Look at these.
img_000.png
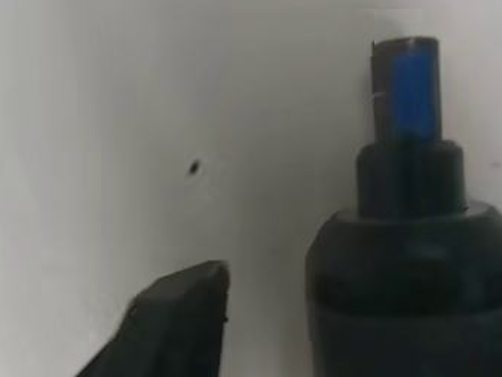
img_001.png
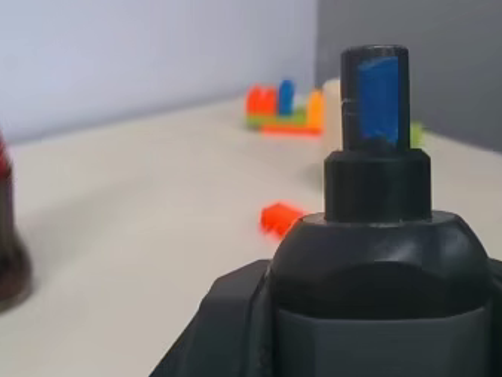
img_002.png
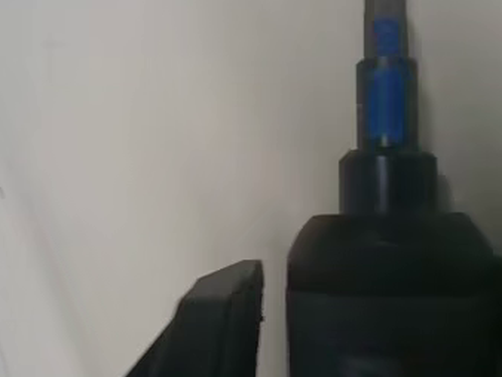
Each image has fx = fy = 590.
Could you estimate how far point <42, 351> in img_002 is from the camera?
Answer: Approximately 16 centimetres.
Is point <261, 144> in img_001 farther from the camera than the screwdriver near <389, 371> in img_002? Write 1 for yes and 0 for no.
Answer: 1
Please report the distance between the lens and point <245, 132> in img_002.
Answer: Approximately 12 centimetres.
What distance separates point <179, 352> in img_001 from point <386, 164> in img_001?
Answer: Approximately 4 centimetres.
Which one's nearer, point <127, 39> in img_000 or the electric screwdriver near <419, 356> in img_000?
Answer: The electric screwdriver near <419, 356> in img_000.
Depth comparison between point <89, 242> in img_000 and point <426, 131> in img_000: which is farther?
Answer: Point <89, 242> in img_000.
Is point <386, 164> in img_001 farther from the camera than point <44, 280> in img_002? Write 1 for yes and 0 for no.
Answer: 0
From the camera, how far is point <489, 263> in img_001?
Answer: Approximately 8 centimetres.
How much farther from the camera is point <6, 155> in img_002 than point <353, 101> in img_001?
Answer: 10 centimetres.
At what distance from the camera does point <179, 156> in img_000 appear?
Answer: Approximately 11 centimetres.
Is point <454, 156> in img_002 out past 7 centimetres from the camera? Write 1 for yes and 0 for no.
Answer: 1
